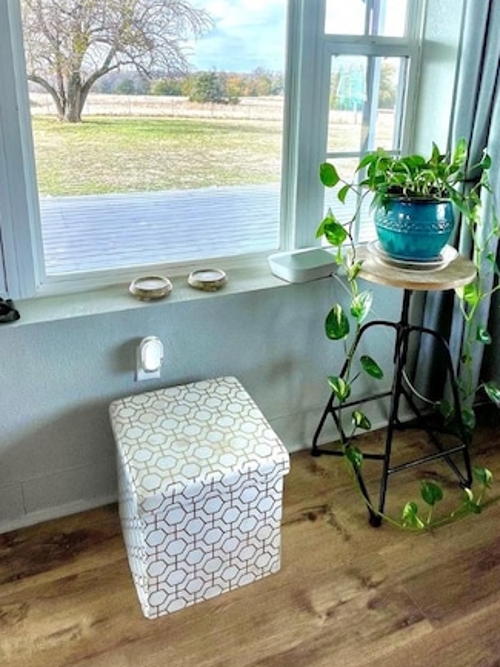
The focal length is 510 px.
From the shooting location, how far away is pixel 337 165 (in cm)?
166

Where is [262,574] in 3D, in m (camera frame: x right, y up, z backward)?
(0.03, -0.59, -1.49)

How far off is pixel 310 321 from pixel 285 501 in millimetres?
549

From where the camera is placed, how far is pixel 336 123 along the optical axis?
1.58 meters

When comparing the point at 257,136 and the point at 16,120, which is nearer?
the point at 16,120

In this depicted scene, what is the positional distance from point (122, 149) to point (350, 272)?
734 millimetres

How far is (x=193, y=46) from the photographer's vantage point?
133cm

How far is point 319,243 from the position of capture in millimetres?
1732

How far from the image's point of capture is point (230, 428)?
141 cm

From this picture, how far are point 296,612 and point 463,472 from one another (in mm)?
773

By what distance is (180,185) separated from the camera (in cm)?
152

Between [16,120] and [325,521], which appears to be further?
[325,521]

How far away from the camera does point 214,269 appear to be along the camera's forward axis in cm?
162

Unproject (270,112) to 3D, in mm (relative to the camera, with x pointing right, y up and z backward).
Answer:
(63, 700, -1509)

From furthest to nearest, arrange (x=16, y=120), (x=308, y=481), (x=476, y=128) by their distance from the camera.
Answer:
(x=308, y=481) → (x=476, y=128) → (x=16, y=120)

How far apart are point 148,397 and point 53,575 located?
1.60ft

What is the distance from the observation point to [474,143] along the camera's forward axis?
1.52 metres

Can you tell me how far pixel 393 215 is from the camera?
1.33 m

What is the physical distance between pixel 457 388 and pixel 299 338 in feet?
1.74

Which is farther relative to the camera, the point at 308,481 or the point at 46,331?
the point at 308,481

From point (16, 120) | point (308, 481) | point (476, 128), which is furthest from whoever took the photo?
point (308, 481)

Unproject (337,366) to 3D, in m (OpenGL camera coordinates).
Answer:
(0.30, -0.09, -1.84)

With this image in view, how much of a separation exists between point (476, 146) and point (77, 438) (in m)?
1.47
